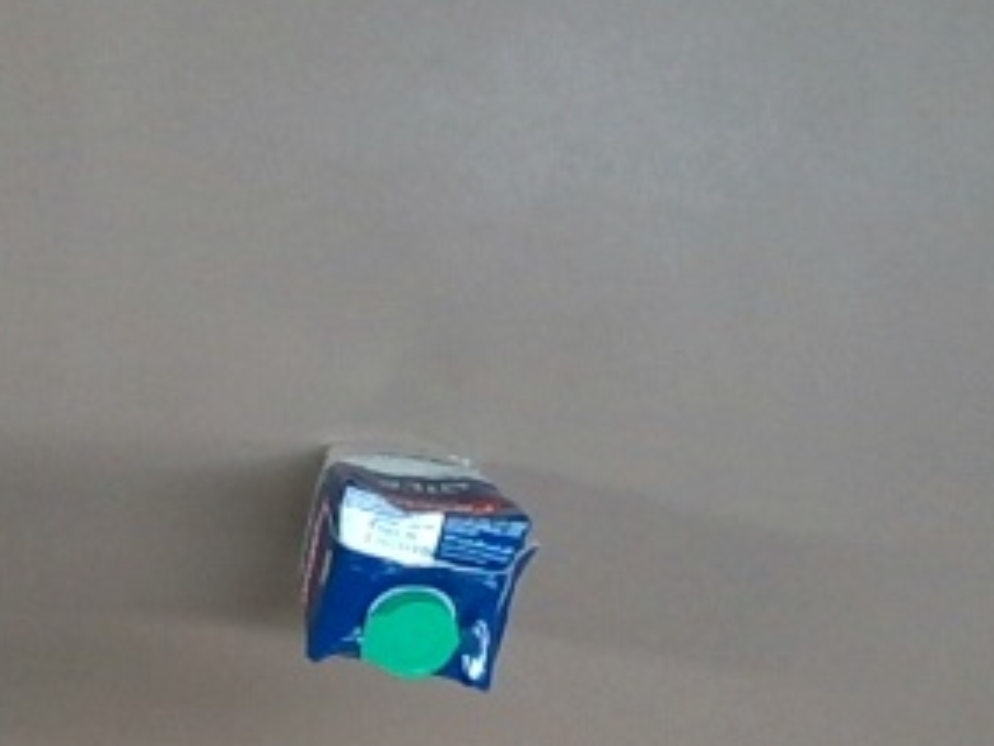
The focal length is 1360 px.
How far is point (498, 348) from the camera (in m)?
0.66
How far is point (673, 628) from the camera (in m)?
0.68
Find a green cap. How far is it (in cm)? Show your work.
Position in the image: (411, 635)
Opposite edges: (362, 632), (460, 632)
Apparent size = 460 − 362 = 98 px
True size ≈ 3.4 cm
Distance from the camera = focal length × true size ÷ apparent size = 1360 × 3.4 ÷ 98 = 47.2 cm
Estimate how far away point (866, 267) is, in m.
0.64
